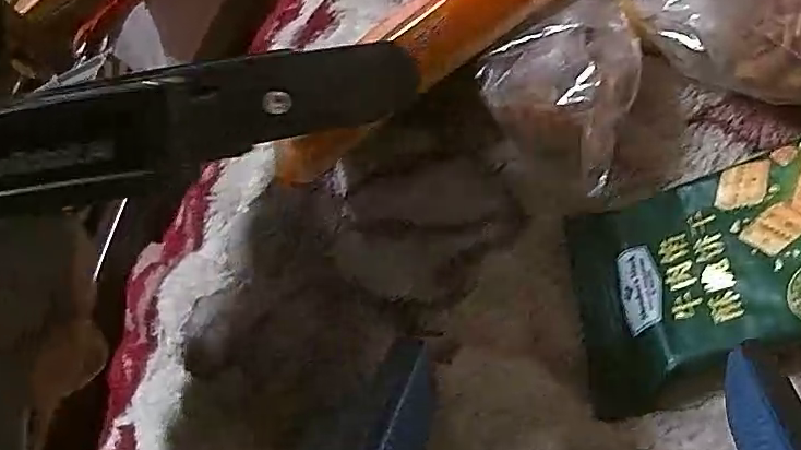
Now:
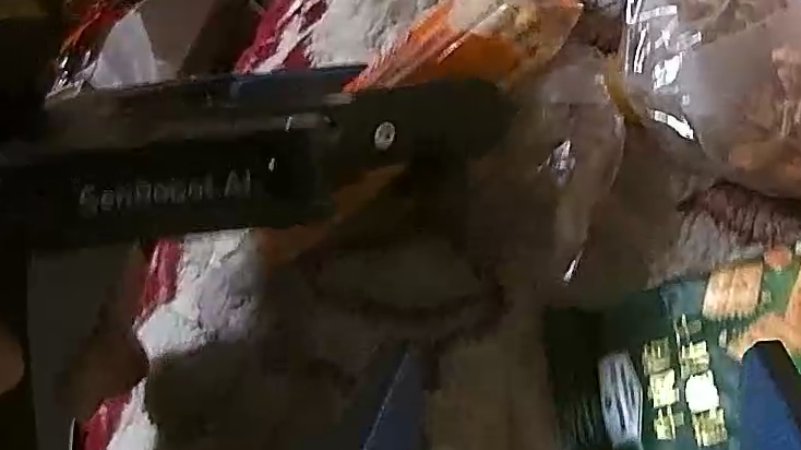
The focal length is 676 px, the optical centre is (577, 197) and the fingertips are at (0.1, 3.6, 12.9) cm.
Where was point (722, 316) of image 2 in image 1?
[734, 206]
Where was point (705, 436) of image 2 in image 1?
[721, 313]
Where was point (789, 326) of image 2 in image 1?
[796, 212]
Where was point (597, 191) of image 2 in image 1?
[617, 110]
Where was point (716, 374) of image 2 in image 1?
[730, 259]
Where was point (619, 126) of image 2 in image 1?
[635, 49]
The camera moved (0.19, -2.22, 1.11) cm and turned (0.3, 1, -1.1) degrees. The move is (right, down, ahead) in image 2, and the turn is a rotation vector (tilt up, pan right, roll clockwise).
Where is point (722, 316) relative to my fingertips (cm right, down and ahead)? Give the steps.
Same point in image 1: (734, 206)
Lens distortion: small
Corrected for the turn = (734, 206) rotated by (-0.3, -1, 1.1) degrees = (721, 212)
Disparity in y = 212 - 316 = -104 px
Pixels from centre = 212 - 197 = 15 px
Depth = (focal length · move down - pixels from centre · move ahead) / disparity = (676 · (-2.22) - 15 · 1.11) / (-104) = (-1500.72 - 16.65) / (-104) = -1517.37 / (-104) = 14.6 cm
Right of the camera = (x - centre x) · depth / focal length = (722 - 577) · 14.6 / 676 = 3.1 cm
Down from the camera = (y - centre y) · depth / focal length = (316 - 197) · 14.6 / 676 = 2.6 cm
From the fingertips = (right, down, depth) - fingertips = (3.1, 2.6, 14.6) - (0.1, 3.6, 12.9) = (3.0, -1.0, 1.7) cm
Between the fingers? no
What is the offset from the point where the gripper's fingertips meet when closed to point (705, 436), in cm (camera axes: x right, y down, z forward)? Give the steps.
Same point in image 1: (721, 313)
Lens distortion: too large to triangulate
Estimated depth ≈ 13.0 cm
Right of the camera ≈ 2.6 cm
Down from the camera ≈ 4.9 cm
From the fingertips = (right, down, depth) - fingertips = (2.6, 4.9, 13.0) - (0.1, 3.6, 12.9) = (2.5, 1.3, 0.1) cm
Between the fingers? maybe
